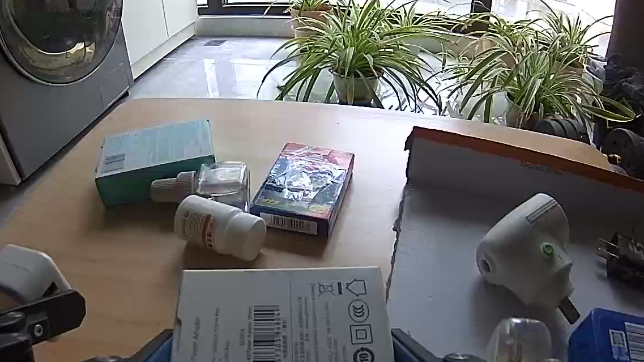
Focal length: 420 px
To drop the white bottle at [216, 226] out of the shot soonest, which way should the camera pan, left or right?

right

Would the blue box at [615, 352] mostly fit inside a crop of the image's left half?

no

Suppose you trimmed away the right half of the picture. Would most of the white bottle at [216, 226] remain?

yes

